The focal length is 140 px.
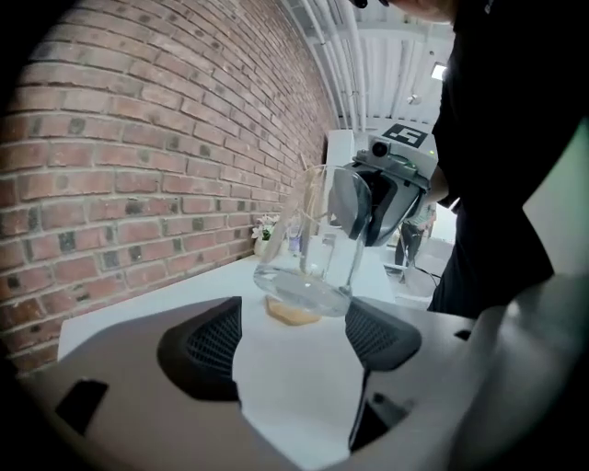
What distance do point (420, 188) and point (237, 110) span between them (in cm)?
62.8

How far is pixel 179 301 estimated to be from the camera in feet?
0.89

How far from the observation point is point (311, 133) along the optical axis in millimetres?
1090

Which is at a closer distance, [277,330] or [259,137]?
[277,330]

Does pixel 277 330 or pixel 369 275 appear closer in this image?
pixel 277 330

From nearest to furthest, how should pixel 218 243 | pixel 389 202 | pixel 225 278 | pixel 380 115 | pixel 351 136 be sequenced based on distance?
pixel 389 202, pixel 225 278, pixel 218 243, pixel 351 136, pixel 380 115

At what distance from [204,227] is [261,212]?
1.037ft

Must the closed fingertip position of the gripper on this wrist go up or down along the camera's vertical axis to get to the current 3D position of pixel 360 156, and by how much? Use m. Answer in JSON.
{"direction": "up", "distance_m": 0.149}

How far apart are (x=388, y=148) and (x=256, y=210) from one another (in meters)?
0.60

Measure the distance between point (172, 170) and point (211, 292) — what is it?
1.158ft

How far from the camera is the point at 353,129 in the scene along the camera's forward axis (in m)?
2.08

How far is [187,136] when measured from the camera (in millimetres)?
290

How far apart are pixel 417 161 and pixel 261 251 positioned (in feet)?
2.00

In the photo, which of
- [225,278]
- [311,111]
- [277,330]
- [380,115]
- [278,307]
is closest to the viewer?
[277,330]

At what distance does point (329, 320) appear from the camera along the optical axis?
284 millimetres

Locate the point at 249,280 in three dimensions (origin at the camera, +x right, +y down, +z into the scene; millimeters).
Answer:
(-152, 161, 431)

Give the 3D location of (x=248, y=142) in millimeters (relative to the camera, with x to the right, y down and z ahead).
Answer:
(-201, -375, 507)

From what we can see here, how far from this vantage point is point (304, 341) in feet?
0.74

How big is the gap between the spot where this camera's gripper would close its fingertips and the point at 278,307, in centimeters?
23.5

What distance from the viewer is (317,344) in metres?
0.22

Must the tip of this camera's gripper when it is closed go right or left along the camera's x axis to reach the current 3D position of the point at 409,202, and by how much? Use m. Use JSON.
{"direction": "right", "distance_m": 0.097}

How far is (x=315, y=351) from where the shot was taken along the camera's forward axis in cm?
20.3

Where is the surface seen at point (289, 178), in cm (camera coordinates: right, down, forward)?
(-4.5, -35.2, 89.3)

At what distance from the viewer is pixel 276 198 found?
2.608ft

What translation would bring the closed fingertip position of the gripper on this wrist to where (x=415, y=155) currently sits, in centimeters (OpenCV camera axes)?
(13.2, -14.2, 1.1)

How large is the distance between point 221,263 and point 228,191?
0.28 meters

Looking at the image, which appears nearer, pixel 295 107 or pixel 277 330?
pixel 277 330
